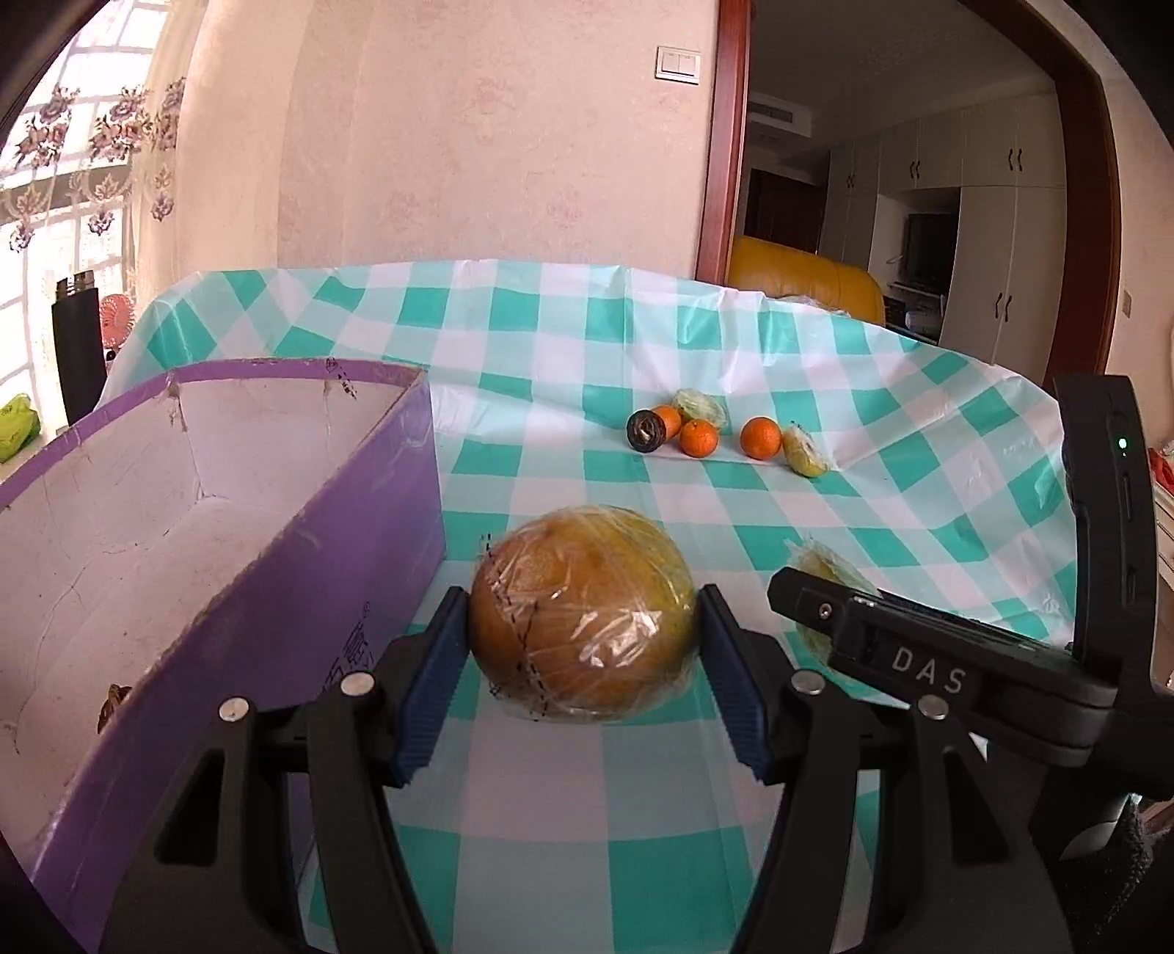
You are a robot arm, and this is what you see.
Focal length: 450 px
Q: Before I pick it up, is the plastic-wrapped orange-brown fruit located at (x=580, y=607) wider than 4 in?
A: no
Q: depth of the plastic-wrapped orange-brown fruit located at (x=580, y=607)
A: ~3.8 in
